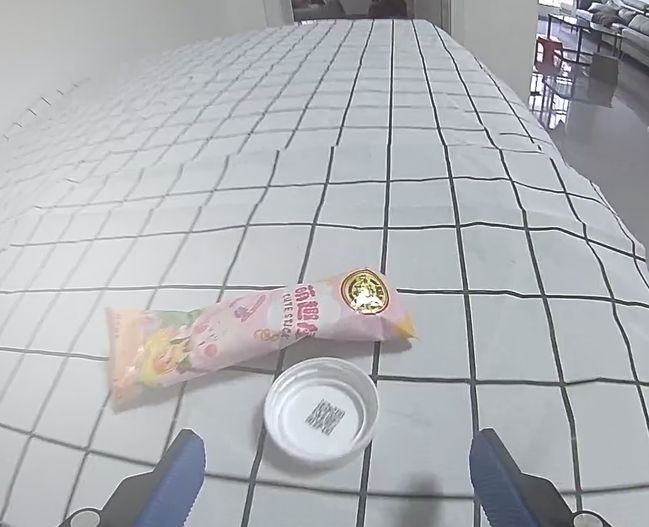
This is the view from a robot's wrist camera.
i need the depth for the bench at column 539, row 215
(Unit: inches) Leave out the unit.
8.6

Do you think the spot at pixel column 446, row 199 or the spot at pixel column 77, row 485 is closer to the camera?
spot at pixel column 77, row 485

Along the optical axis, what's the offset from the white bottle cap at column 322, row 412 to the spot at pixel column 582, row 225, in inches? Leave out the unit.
2.5

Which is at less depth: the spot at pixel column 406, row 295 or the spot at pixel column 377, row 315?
spot at pixel column 377, row 315

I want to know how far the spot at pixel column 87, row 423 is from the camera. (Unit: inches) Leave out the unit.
6.1

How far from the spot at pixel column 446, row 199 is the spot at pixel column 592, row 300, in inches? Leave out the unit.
4.0

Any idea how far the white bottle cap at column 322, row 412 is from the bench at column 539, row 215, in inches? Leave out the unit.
6.6

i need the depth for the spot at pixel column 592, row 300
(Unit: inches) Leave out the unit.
6.8

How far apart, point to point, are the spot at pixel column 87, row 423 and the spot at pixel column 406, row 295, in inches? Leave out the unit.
6.2

